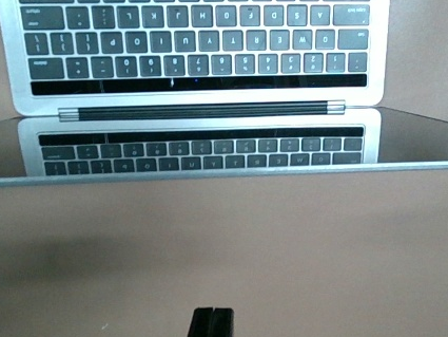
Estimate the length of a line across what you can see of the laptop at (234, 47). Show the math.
Physical size: about 30.2 cm
Edge pixels: (4, 47), (386, 47)
Apparent size = 386 - 4 = 382 px
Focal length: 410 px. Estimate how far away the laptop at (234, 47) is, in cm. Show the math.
Distance = focal length * physical size / apparent size = 410 * 30.2 / 382 = 32.4 cm
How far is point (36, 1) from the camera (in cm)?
30.1
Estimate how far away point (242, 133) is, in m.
0.292
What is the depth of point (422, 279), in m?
0.408
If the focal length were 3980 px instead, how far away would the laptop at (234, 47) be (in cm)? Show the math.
Distance = focal length * physical size / apparent size = 3980 * 30.2 / 382 = 314.6 cm
